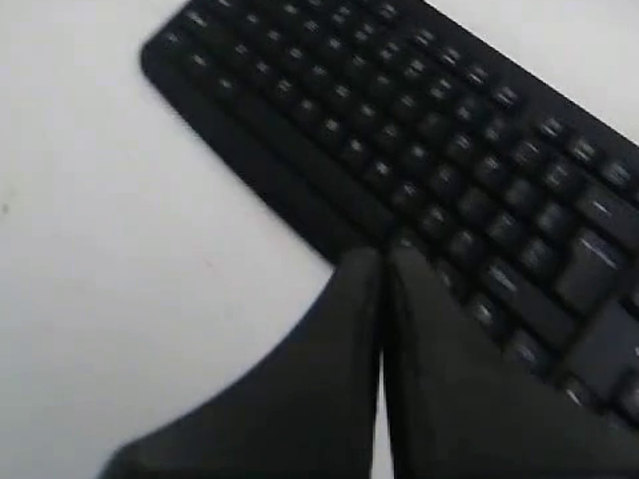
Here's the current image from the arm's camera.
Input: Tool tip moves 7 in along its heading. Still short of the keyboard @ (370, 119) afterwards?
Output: yes
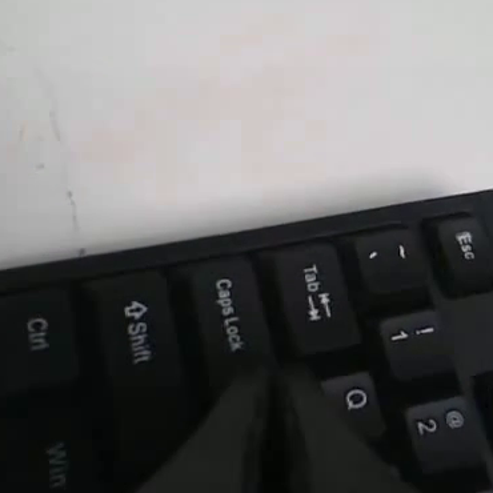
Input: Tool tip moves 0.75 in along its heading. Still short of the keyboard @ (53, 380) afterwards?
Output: no
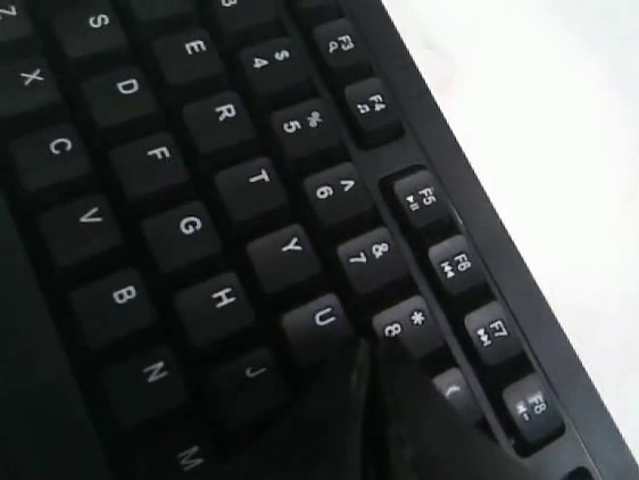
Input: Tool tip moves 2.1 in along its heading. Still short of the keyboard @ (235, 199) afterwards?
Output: no
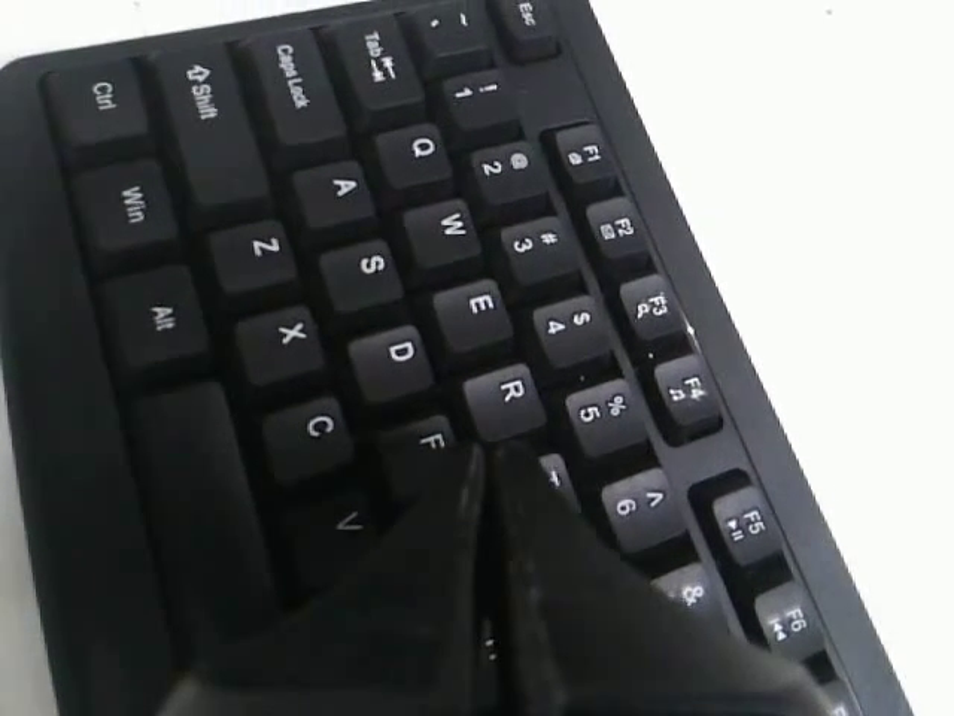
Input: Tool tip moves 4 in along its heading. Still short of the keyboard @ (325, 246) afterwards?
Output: no
